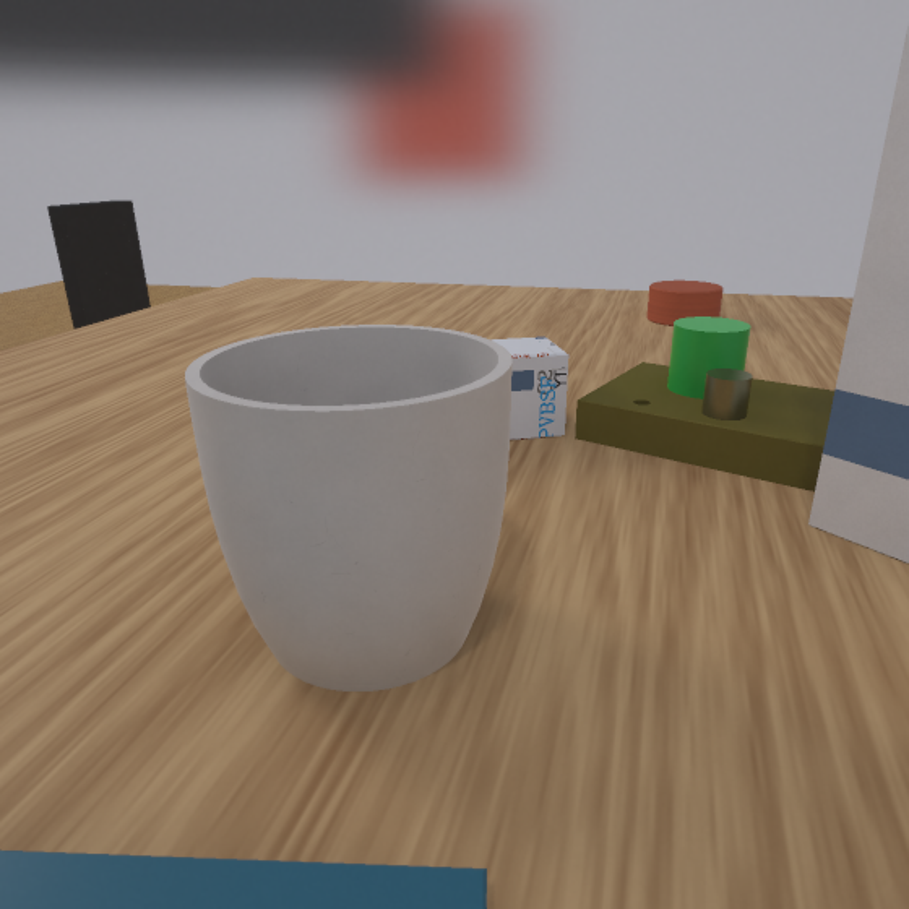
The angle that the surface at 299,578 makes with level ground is 84 deg.
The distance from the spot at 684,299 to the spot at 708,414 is 0.228 m.
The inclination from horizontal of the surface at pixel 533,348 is 1 deg.
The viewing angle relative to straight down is 67 deg.
